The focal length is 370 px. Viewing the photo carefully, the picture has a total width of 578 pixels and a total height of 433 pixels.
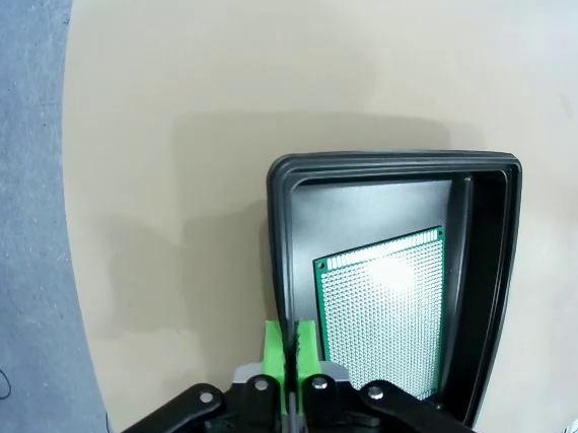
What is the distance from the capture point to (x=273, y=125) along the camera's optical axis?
6.25 inches

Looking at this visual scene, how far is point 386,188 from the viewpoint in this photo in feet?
0.524

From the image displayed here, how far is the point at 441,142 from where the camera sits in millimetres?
187

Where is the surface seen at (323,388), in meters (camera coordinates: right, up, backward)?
(0.011, -0.052, -0.102)

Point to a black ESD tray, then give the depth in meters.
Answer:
(393, 168), 0.129 meters

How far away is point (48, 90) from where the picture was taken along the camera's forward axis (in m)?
0.823

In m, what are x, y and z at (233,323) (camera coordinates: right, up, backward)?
(-0.027, -0.051, -0.169)

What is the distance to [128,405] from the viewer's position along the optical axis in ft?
0.521

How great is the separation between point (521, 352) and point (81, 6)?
37.7 centimetres

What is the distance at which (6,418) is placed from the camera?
0.904 metres

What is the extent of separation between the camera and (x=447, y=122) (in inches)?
7.35

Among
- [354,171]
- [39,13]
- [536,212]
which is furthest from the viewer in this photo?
[39,13]

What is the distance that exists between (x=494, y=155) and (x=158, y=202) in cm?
15.0

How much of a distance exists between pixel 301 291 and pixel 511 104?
0.182 metres

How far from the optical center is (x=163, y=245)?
6.02 inches

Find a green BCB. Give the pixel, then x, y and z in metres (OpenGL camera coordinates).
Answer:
[383, 308], at (0.046, -0.045, -0.170)

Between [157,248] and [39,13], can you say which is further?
[39,13]

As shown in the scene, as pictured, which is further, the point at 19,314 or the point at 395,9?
the point at 19,314

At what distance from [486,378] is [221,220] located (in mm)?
181
